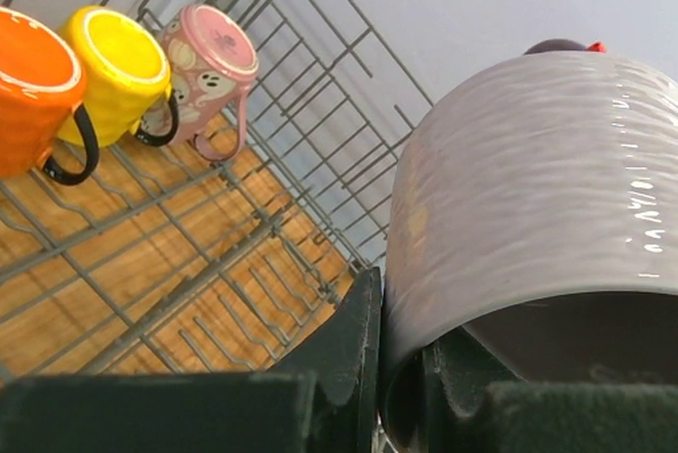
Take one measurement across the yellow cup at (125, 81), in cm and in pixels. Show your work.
Physical span ≈ 12.7 cm
Edge pixels: (100, 7), (147, 144)
Span in pixels = √((147 − 100)² + (144 − 7)²) = 145 px
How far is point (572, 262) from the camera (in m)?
0.087
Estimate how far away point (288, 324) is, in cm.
57.1
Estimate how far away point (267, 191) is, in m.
0.645
